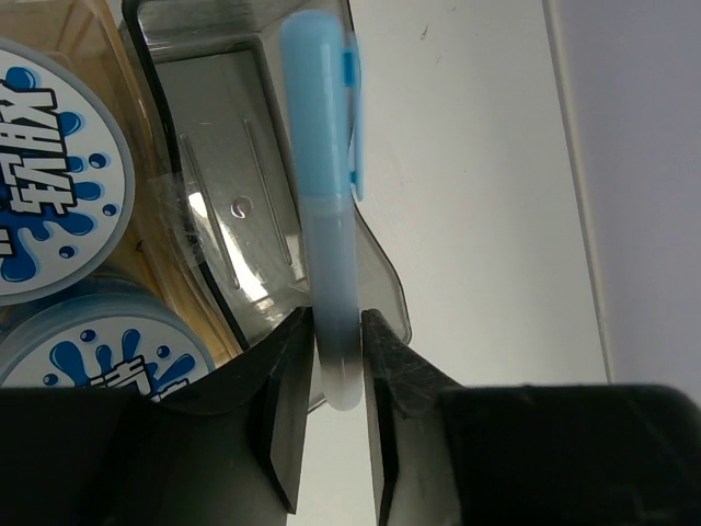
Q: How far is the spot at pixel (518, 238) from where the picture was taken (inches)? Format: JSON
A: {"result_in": 14.9}
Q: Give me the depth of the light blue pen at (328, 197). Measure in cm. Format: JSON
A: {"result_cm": 11.2}
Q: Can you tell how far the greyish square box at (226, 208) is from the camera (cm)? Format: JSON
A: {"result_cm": 20.9}
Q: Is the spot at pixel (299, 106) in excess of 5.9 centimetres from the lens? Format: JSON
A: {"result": true}
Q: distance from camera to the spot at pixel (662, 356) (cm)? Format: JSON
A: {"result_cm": 54.7}
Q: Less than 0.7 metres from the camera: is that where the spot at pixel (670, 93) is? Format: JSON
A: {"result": true}
